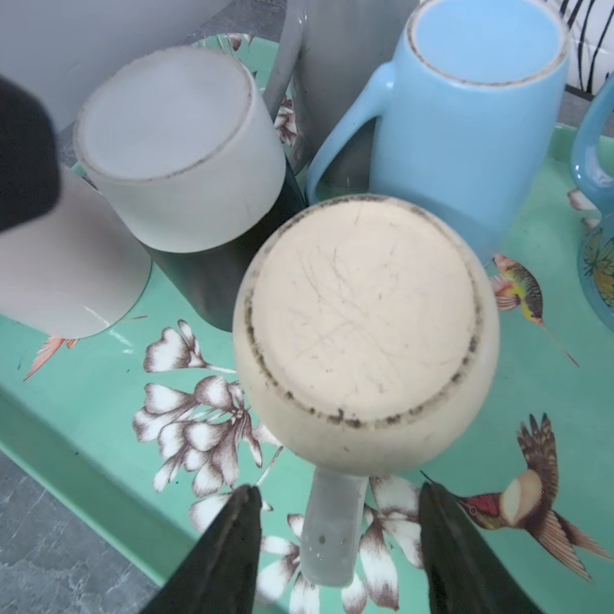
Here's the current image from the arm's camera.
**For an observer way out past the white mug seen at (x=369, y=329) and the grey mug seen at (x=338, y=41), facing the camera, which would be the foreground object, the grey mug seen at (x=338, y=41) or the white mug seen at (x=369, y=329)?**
the grey mug

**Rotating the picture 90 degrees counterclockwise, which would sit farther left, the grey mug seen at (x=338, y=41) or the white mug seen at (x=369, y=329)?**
the grey mug

